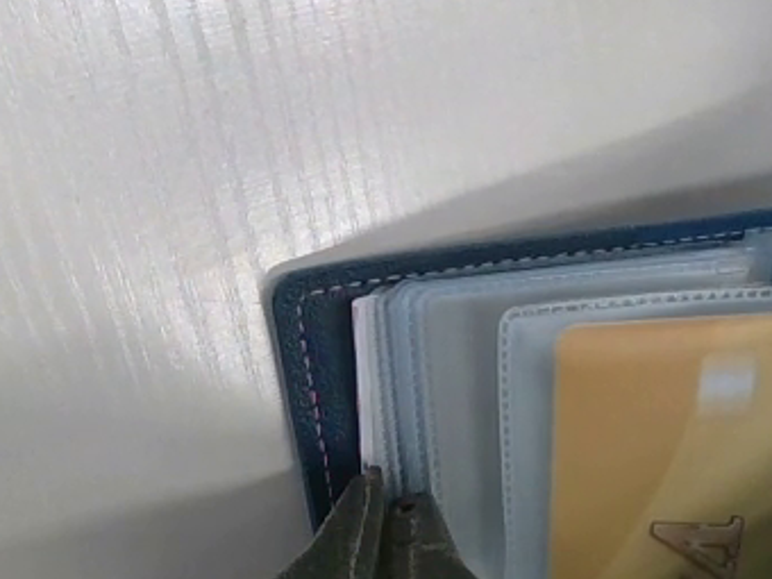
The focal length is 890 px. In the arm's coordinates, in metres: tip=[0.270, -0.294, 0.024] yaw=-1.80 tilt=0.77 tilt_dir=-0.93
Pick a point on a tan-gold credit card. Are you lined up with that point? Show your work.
Tan-gold credit card: pixel (718, 439)
Where the gripper would land if lowered vertically: (378, 494)
Offset right in the image ≈ 0.035 m
Offset up in the image ≈ 0.016 m
Image right, in the arm's axes = (cos(yaw), sin(yaw)) = (cos(-1.80), sin(-1.80)) = (-0.227, -0.974)
Image up, in the arm's axes = (-sin(yaw), cos(yaw)) = (0.974, -0.227)
Move = offset right · image right + offset up · image up = 0.035 · (-0.227, -0.974) + 0.016 · (0.974, -0.227) = (0.008, -0.038) m
Target = tip + move = (0.270, -0.294) + (0.008, -0.038) = (0.278, -0.332) m
Distance to move = √(0.008² + (-0.038)²) = 0.039 m
Lined up (within 0.02 m)? 0.039 ≥ 0.02, so no
